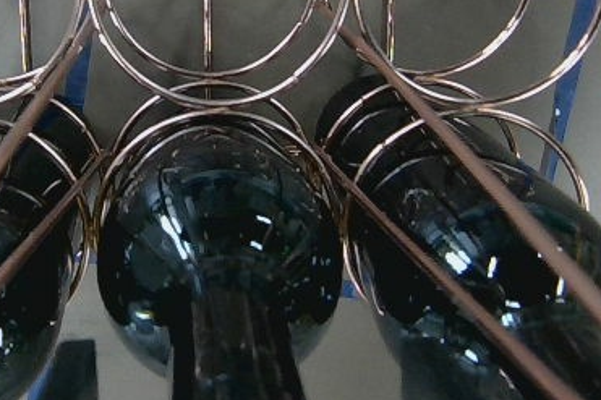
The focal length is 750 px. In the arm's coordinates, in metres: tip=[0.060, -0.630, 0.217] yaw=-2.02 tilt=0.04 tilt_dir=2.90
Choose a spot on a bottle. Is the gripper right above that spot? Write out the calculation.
Bottle: at (217, 251)
Going straight down, the gripper lands at: (248, 373)
Gap right in the picture ≈ -0.005 m
Gap up in the picture ≈ 0.018 m
Picture right, in the arm's axes = (cos(yaw), sin(yaw)) = (cos(-2.02), sin(-2.02)) = (-0.434, -0.901)
Picture up, in the arm's axes = (-sin(yaw), cos(yaw)) = (0.901, -0.434)
Move = gap right · picture right + gap up · picture up = -0.005 · (-0.434, -0.901) + 0.018 · (0.901, -0.434) = (0.018, -0.003) m
Goal = tip + move = (0.060, -0.630) + (0.018, -0.003) = (0.078, -0.633) m
Distance to move = √(0.018² + (-0.003)²) = 0.018 m
Lined up (within 0.02 m)? 0.018 < 0.02, so yes
